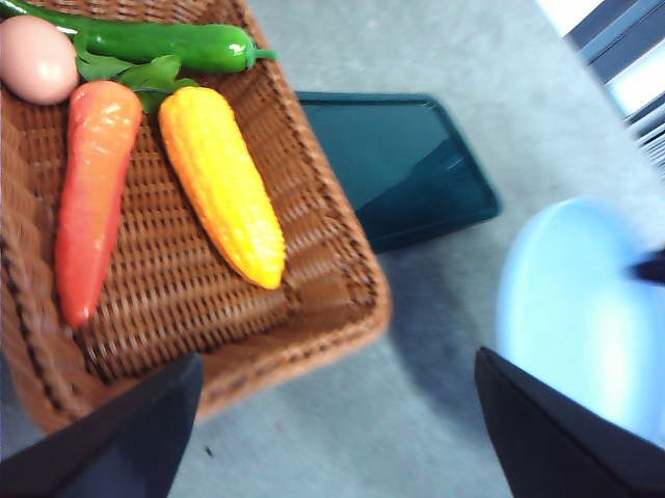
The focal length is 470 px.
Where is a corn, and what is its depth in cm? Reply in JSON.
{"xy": [224, 186], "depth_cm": 28.3}
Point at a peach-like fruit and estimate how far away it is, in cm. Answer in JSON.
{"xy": [36, 58], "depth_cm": 26.3}
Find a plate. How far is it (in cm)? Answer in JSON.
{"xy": [572, 311], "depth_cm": 34.0}
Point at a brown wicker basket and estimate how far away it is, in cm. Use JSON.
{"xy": [334, 269], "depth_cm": 31.0}
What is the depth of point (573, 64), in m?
0.895
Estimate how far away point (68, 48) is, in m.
0.275
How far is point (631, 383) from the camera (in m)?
0.342
